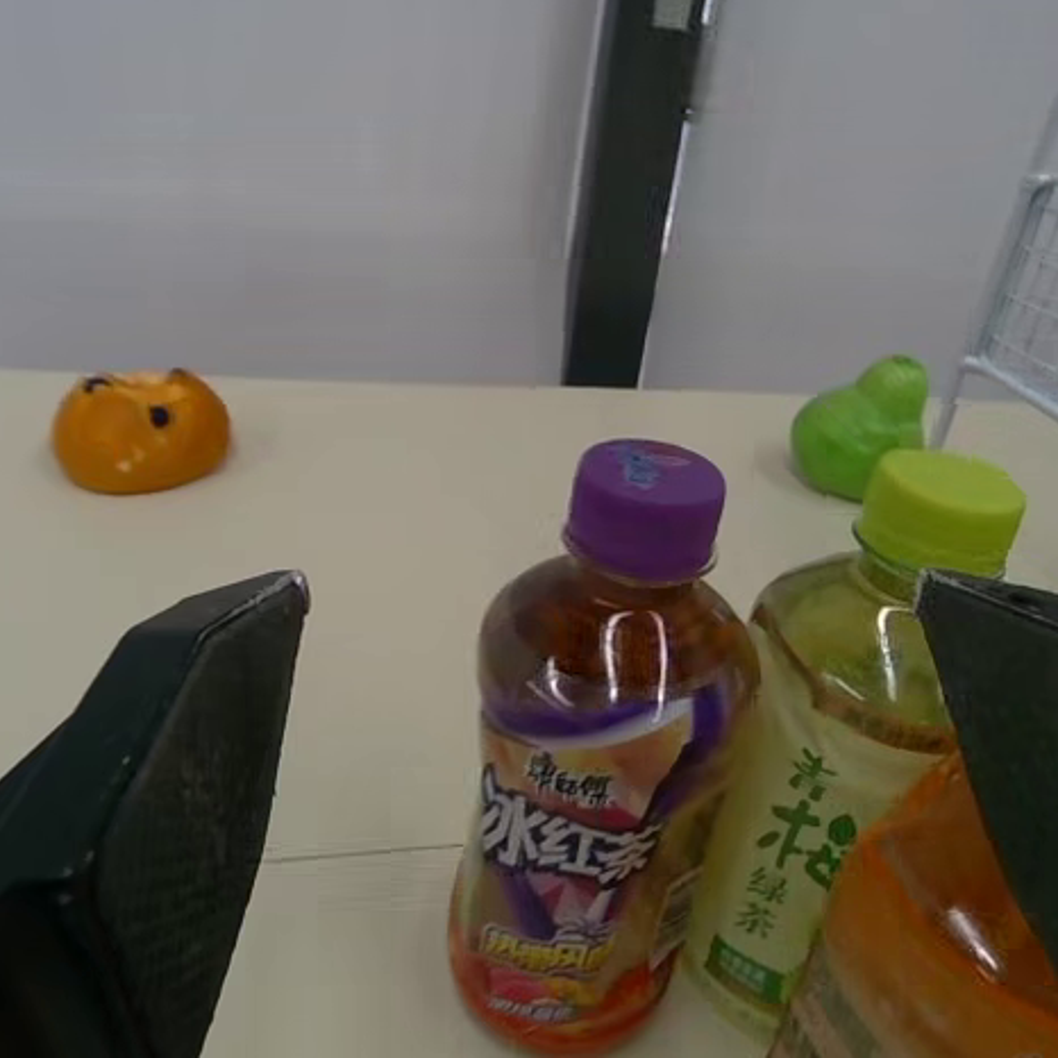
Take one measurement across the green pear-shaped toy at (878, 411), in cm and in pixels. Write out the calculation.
Real span ≈ 8.9 cm
Edges: (802, 478), (924, 373)
Apparent span = √((924 - 802)² + (478 - 373)²) = 161 px
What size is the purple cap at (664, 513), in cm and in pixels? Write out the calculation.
Real span ≈ 2.7 cm
Edges: (573, 494), (715, 524)
Apparent span = √((715 - 573)² + (524 - 494)²) = 145 px
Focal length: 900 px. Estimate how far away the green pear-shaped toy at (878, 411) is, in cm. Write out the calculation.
Depth = focal length · real span / apparent span = 900 · 8.9 / 161 = 49.8 cm
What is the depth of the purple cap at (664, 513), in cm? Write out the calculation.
Depth = focal length · real span / apparent span = 900 · 2.7 / 145 = 16.8 cm
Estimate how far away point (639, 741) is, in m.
0.173
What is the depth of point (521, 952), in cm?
20.6
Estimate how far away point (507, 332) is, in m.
0.773
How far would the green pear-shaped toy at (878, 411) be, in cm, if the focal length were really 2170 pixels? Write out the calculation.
Depth = focal length · real span / apparent span = 2170 · 8.9 / 161 = 120.0 cm
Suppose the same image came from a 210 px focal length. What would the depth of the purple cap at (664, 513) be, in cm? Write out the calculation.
Depth = focal length · real span / apparent span = 210 · 2.7 / 145 = 3.9 cm
